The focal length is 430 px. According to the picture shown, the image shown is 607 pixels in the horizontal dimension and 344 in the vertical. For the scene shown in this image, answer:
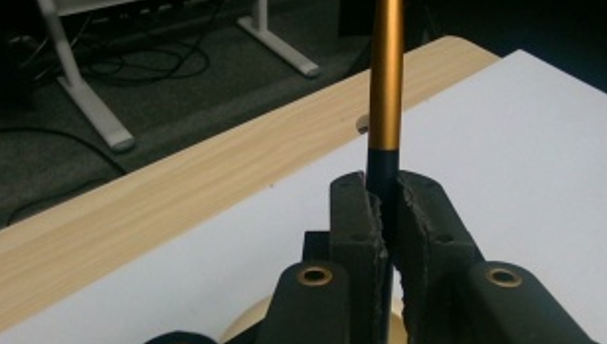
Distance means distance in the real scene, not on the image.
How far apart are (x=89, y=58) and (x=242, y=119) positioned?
2.355 ft

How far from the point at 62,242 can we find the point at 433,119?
13.20 inches

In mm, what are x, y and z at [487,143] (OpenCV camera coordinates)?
(177, -28, 398)

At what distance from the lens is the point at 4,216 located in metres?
1.260

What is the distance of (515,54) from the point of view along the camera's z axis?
0.521 m

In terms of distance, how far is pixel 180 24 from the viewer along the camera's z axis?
6.671ft

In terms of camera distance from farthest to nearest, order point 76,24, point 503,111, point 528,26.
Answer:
point 76,24
point 528,26
point 503,111

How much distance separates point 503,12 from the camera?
703 mm

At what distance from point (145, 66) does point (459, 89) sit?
1.582 meters

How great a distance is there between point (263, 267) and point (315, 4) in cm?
216.7

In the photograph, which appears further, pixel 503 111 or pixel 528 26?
pixel 528 26

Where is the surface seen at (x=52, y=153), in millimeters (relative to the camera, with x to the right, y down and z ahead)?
(-787, -58, 1429)

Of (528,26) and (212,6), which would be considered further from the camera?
(212,6)

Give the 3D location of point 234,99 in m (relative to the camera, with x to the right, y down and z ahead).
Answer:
(-0.256, -0.271, 1.660)

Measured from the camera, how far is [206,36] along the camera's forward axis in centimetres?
197.6

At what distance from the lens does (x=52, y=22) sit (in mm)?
1411

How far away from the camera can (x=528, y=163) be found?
0.381 metres

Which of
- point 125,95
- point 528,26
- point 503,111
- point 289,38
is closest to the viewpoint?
point 503,111

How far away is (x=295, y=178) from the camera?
35.5 centimetres

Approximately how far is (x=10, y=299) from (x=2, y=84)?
136.0 cm

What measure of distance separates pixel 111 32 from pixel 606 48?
1.914 m

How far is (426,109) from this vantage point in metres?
0.431

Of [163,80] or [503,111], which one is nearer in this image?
[503,111]
